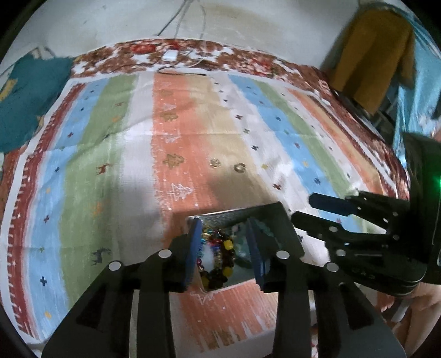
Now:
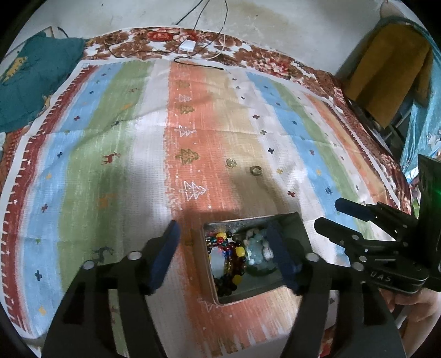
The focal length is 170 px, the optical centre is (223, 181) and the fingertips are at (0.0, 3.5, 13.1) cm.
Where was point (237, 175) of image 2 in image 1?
[222, 173]
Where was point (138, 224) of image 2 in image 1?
[131, 226]
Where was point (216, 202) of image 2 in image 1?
[203, 200]
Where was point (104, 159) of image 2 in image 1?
[97, 170]
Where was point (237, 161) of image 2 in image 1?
[221, 161]
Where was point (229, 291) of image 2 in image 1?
[220, 283]
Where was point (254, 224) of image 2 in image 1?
[239, 218]
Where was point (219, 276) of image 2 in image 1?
[209, 270]
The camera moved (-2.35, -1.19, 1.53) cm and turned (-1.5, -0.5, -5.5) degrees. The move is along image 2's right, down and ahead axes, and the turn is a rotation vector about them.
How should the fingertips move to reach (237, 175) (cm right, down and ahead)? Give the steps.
In image 1: (222, 173)
Lens distortion: small
With the camera's turn undone = (222, 173) rotated by (1.5, 0.5, 5.5) degrees = (224, 169)
Disparity in x = 224 - 237 = -13 px
Pixels from centre = 224 - 223 = 1 px
Depth = (focal length * move right - pixels from centre * move ahead) / disparity = (170 * (-2.35) - 1 * 1.53) / (-13) = (-399.5 - 1.53) / (-13) = -401.03 / (-13) = 30.8 cm
Right of the camera = (x - centre x) * depth / focal length = (237 - 223) * 30.8 / 170 = 2.5 cm
Down from the camera = (y - centre y) * depth / focal length = (175 - 181) * 30.8 / 170 = -1.1 cm
From the fingertips = (right, down, depth) - fingertips = (2.5, -1.1, 30.8) - (0.0, 3.5, 13.1) = (2.5, -4.6, 17.7) cm
Between the fingers? no
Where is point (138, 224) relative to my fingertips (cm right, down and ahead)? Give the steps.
In image 1: (131, 226)
Lens distortion: large, but it has little effect on this depth
With the camera's turn undone = (131, 226) rotated by (1.5, 0.5, 5.5) degrees = (130, 212)
Disparity in y = 212 - 224 = -12 px
Pixels from centre = 212 - 181 = 31 px
Depth = (focal length * move down - pixels from centre * move ahead) / disparity = (170 * (-1.19) - 31 * 1.53) / (-12) = (-202.3 - 47.43) / (-12) = -249.73 / (-12) = 20.8 cm
Right of the camera ≈ -11.7 cm
Down from the camera ≈ 5.9 cm
From the fingertips = (right, down, depth) - fingertips = (-11.7, 5.9, 20.8) - (0.0, 3.5, 13.1) = (-11.7, 2.4, 7.7) cm
Between the fingers? no
